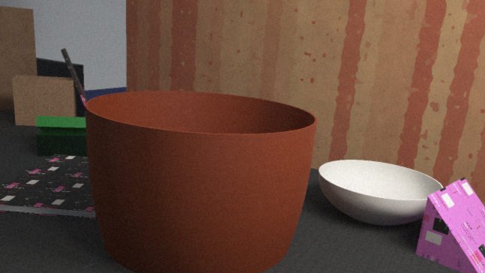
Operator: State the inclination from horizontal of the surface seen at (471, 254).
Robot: about 44°
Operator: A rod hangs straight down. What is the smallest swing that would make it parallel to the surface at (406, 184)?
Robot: about 29°
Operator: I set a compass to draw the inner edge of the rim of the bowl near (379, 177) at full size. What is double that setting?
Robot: about 0.158 metres
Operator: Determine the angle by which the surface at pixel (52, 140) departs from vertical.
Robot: about 0°
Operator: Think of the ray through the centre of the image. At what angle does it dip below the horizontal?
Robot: about 13°
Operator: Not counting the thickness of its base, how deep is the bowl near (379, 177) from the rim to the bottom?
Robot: about 0.046 metres
